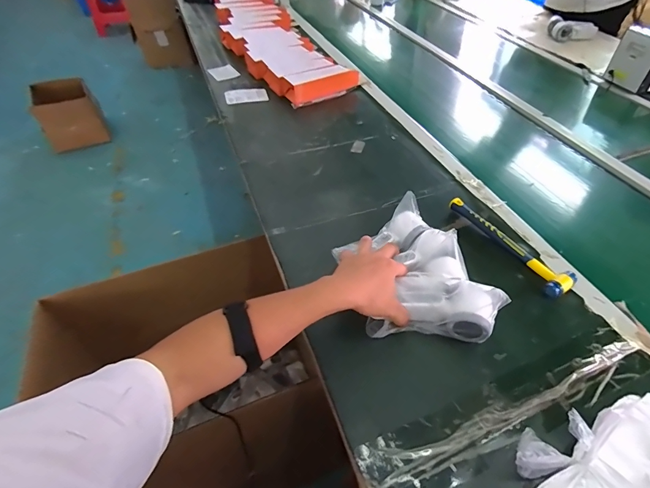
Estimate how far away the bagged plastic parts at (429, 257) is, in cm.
52.7
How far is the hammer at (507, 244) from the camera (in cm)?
62.5
